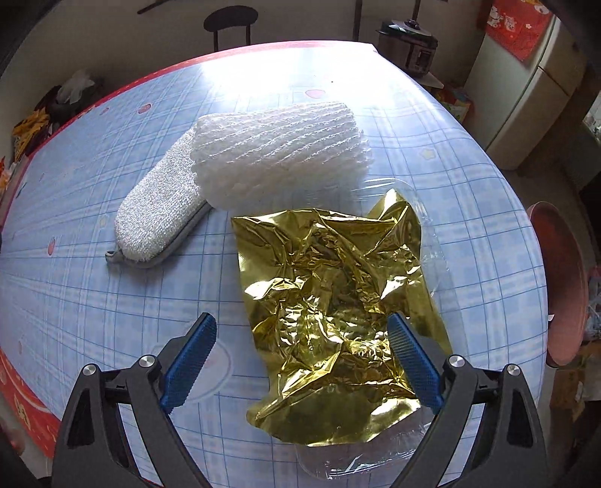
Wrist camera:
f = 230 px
depth to the surface at x=129, y=105 (millimetres) = 268
the surface at x=467, y=154 depth (from camera) (millimetres) = 158
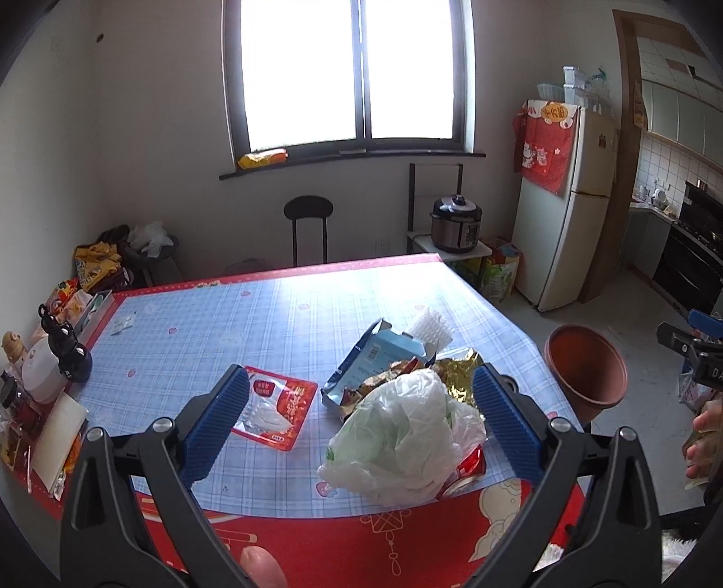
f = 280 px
depth to the surface at x=171, y=383 (millimetres) = 447
the surface at x=254, y=78 depth (from camera) (millimetres) = 1063
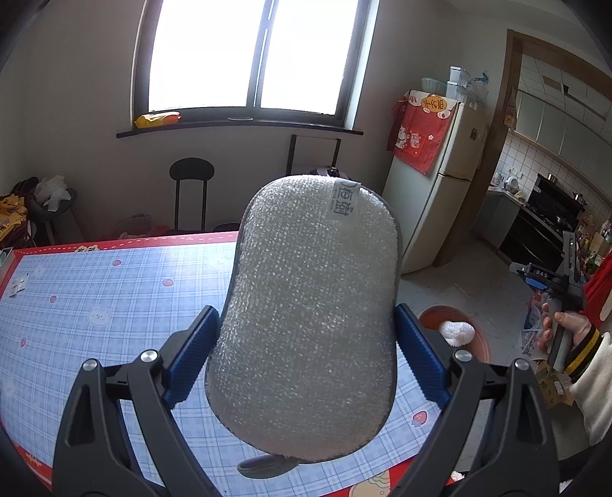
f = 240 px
depth to the surface at x=450, y=84 (millimetres) = 1024
the surface at x=458, y=416 depth (from camera) (millimetres) = 42
